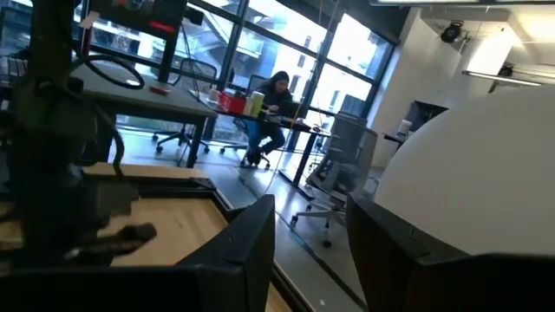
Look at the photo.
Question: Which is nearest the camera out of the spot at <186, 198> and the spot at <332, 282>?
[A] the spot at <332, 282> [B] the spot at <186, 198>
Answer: [B] the spot at <186, 198>

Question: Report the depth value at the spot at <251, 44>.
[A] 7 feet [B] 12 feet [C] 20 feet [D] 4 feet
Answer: [B] 12 feet

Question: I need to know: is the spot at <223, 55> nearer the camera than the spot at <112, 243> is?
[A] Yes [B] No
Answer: [B] No

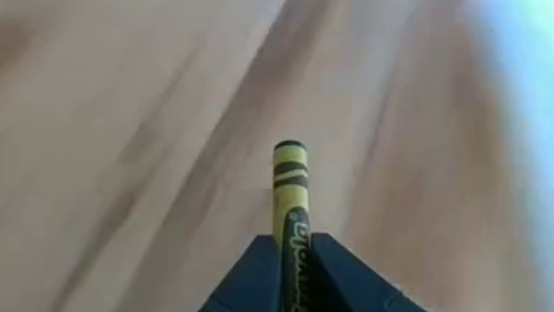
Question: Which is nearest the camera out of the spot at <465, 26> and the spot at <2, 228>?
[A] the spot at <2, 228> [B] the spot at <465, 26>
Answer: [A] the spot at <2, 228>

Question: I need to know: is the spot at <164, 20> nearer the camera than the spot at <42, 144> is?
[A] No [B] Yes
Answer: [A] No

